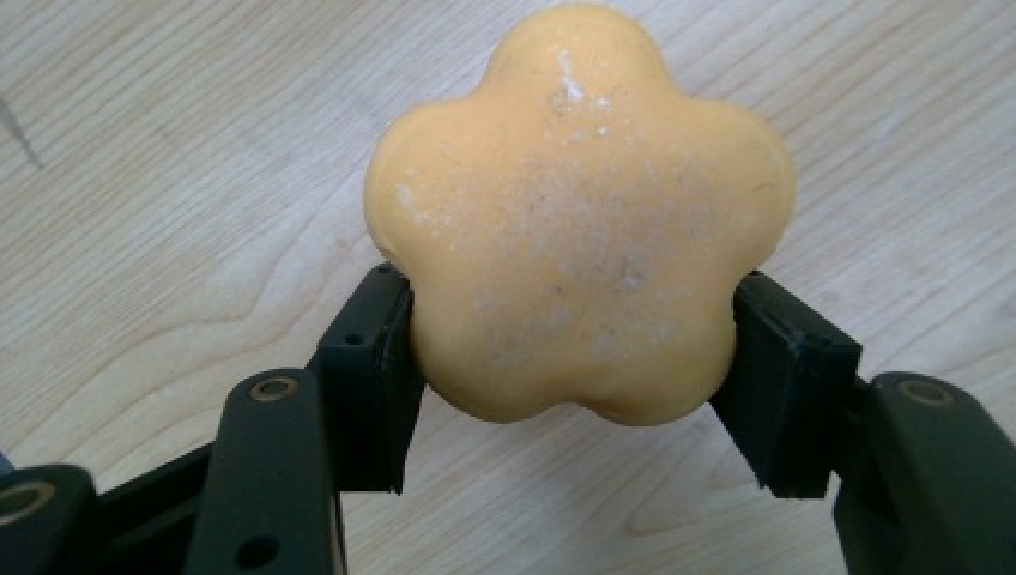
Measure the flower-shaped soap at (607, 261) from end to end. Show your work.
Physical size ~ 6.5 cm
Edge pixels: (411, 112), (731, 356)
Size in pixels = sqrt((731 - 411)**2 + (356 - 112)**2) = 402 px
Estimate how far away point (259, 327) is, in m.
0.148
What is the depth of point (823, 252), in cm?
13.7
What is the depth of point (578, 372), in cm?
8.0
